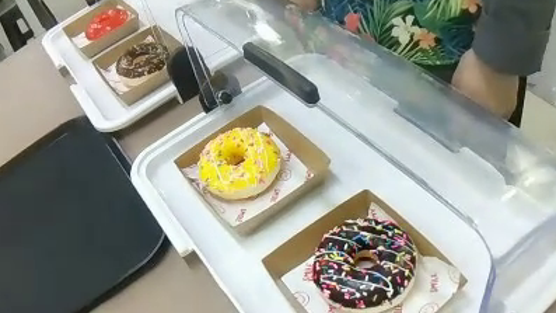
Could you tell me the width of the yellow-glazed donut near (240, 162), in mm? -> 92mm
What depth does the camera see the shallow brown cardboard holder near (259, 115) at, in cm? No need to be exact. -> 61cm
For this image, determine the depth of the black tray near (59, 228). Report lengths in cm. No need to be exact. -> 62cm
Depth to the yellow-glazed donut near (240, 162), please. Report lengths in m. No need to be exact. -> 0.58m
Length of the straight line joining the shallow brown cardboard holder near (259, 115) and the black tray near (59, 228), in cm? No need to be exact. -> 29cm
